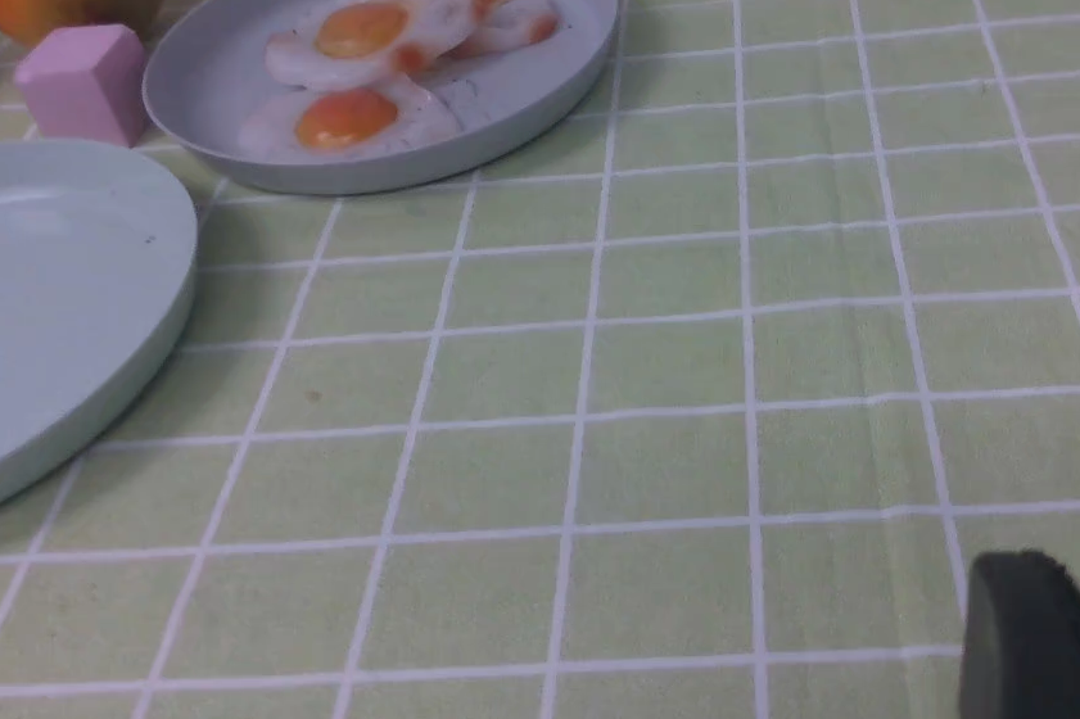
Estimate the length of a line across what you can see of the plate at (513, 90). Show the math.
Real span ≈ 18.2 cm
Opposite edges: (149, 113), (616, 11)
Span in the image = √((616 − 149)² + (113 − 11)²) = 478 px
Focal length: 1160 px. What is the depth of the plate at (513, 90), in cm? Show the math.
Depth = focal length × real span ÷ span in the image = 1160 × 18.2 ÷ 478 = 44.2 cm
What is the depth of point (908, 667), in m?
0.257
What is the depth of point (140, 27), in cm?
50.6
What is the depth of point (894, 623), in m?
0.265
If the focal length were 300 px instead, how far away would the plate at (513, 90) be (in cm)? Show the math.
Depth = focal length × real span ÷ span in the image = 300 × 18.2 ÷ 478 = 11.4 cm
